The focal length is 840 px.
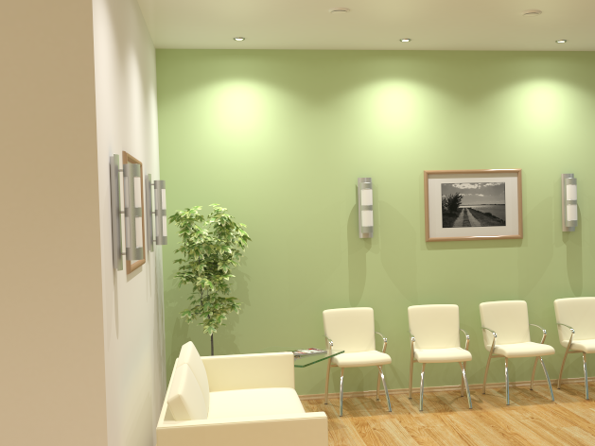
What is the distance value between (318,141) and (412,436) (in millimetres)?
2946

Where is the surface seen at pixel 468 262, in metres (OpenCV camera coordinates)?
(1.69, 0.39, 8.19)

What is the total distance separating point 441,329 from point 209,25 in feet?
11.4

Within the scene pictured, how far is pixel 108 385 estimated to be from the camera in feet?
12.9

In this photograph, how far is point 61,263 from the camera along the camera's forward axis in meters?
3.81

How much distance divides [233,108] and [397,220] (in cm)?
190

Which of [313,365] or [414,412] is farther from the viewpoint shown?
[313,365]

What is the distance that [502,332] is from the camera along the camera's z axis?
26.2 ft

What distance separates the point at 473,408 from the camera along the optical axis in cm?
741

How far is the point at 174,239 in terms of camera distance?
792cm

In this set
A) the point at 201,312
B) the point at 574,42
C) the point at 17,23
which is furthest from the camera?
the point at 574,42

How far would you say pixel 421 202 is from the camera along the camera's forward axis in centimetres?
813

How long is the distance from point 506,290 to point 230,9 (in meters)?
3.89

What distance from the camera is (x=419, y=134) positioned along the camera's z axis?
813 cm

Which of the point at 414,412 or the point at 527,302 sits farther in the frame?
the point at 527,302

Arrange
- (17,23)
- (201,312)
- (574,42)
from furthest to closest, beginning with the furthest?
(574,42) → (201,312) → (17,23)

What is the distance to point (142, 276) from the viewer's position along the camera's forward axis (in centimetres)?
581

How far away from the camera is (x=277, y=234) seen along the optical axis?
26.3 feet

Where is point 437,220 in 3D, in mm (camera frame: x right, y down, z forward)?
(1373, -23, 8151)

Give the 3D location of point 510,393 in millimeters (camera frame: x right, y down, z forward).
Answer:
(2049, 1646, 7943)

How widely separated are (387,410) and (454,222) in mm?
1969

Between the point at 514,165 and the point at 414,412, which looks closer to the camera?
the point at 414,412

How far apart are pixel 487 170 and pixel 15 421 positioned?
5.55 metres
